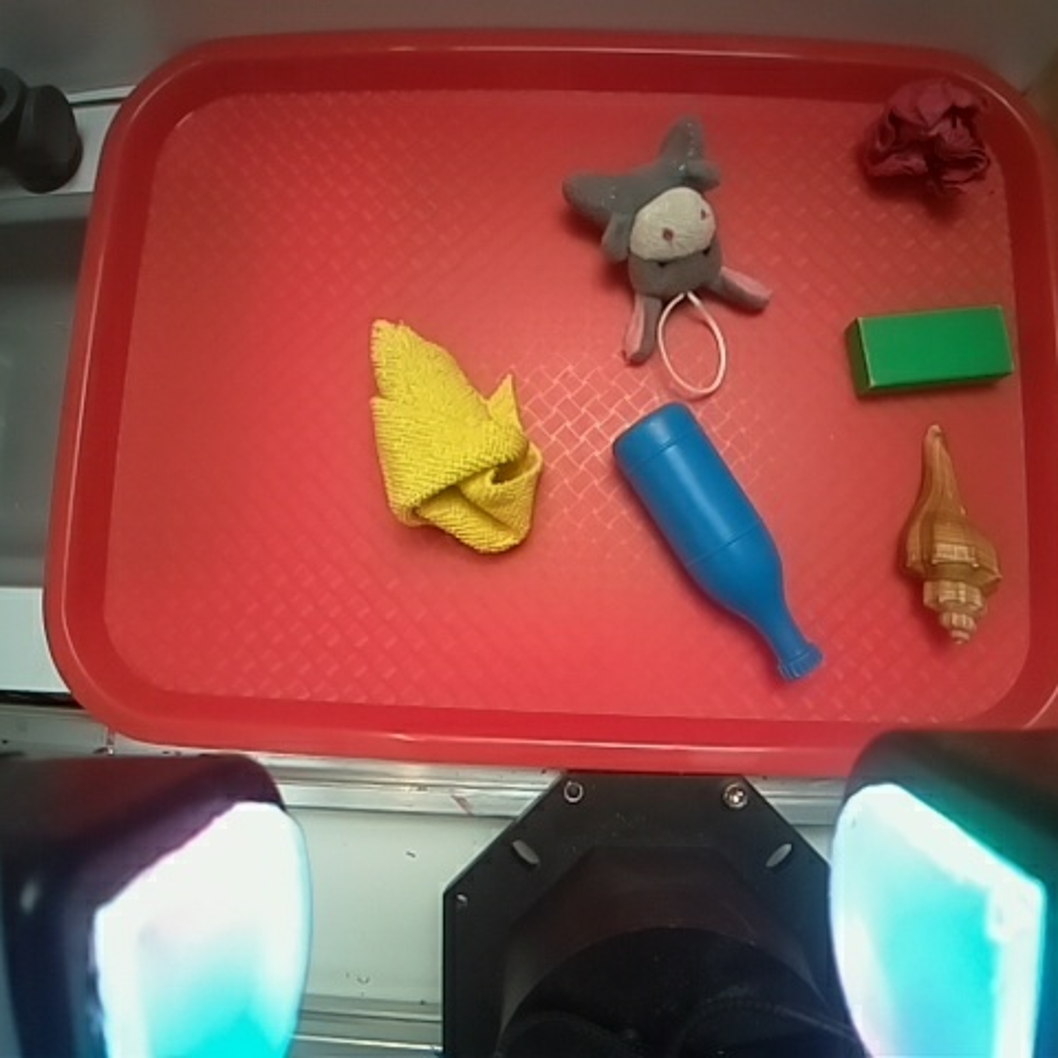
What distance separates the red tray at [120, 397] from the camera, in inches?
11.9 inches

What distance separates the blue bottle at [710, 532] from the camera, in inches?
10.2 inches

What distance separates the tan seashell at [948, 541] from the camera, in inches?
10.2 inches

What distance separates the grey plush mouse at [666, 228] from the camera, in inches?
10.8 inches

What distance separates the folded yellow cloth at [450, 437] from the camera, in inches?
10.6 inches

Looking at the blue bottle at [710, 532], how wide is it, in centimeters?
3.3 centimeters

